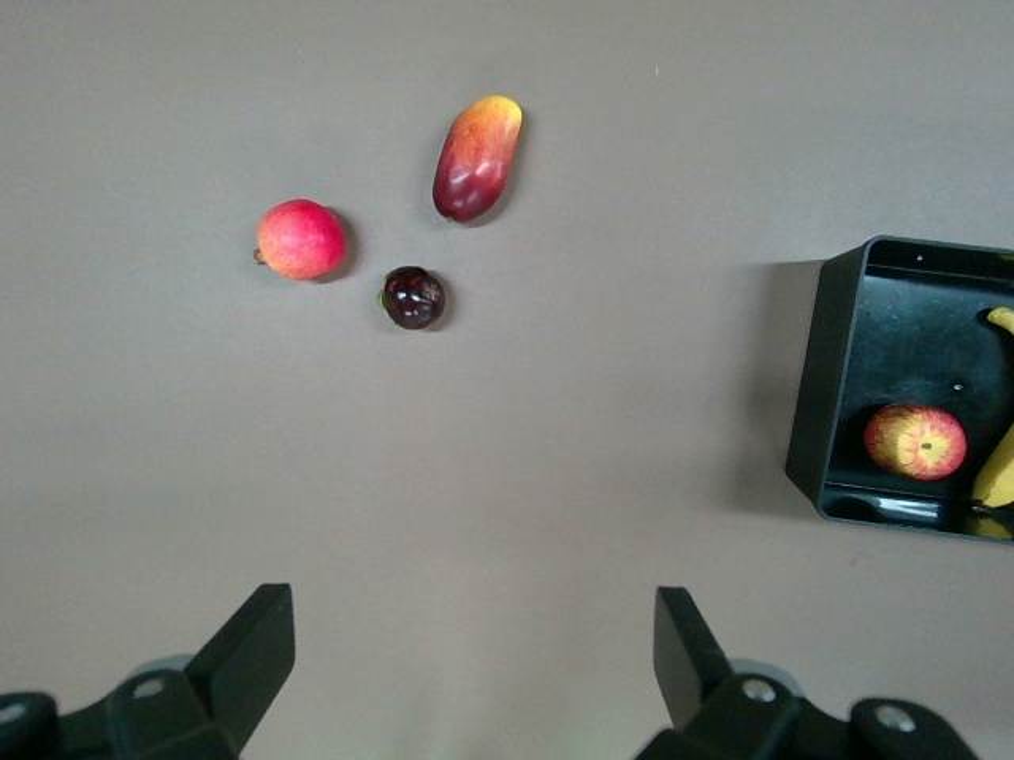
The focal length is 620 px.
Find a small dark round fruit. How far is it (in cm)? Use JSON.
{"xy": [414, 296], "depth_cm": 57.4}
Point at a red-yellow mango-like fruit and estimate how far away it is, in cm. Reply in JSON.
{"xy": [472, 167], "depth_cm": 55.1}
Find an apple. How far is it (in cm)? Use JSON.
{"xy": [916, 442], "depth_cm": 54.1}
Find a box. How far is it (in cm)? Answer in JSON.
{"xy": [903, 333], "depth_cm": 59.5}
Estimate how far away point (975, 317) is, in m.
0.59
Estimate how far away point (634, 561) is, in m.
0.64
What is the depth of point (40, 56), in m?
0.62
